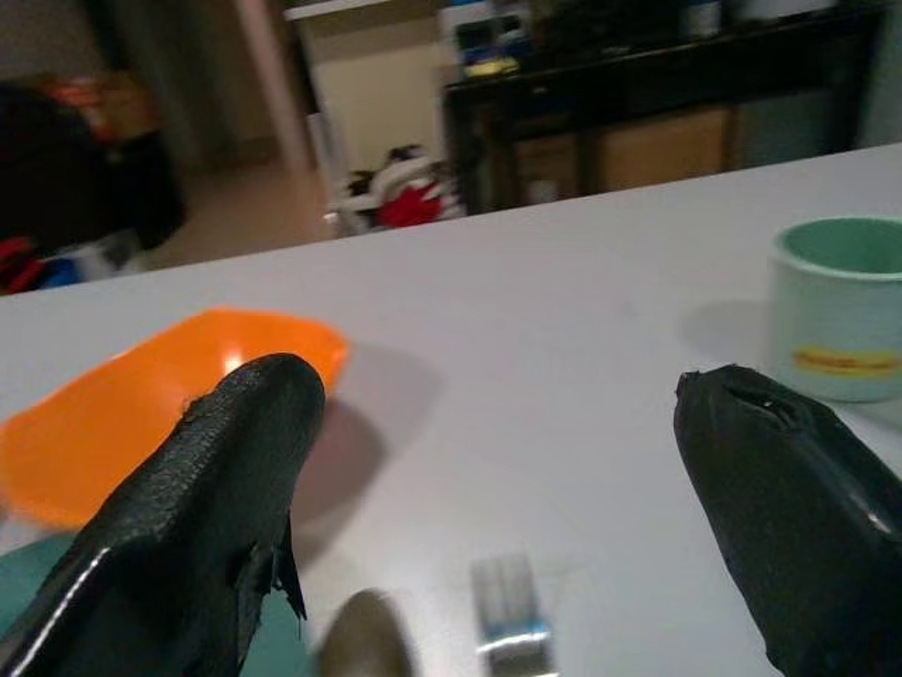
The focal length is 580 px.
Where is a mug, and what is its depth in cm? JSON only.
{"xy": [863, 339], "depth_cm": 29.1}
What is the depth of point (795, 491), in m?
0.070
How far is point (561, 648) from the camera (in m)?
0.225
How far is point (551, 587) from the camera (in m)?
0.249
